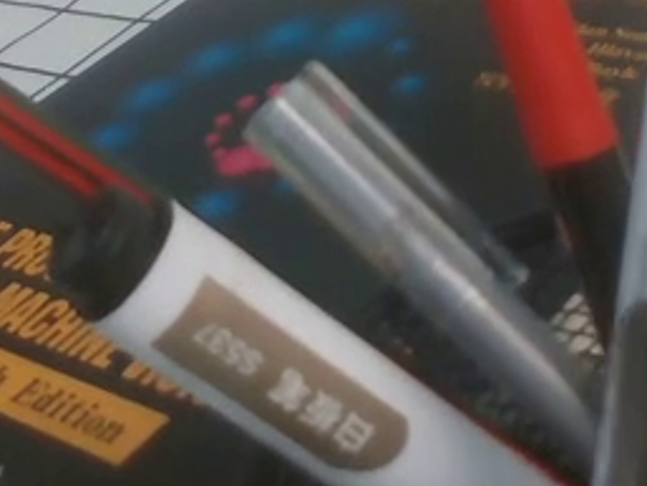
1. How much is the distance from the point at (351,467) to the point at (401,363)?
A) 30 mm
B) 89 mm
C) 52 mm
A) 30 mm
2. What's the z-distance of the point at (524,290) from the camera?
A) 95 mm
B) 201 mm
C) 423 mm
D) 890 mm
B) 201 mm
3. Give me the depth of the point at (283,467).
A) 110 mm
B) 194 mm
B) 194 mm
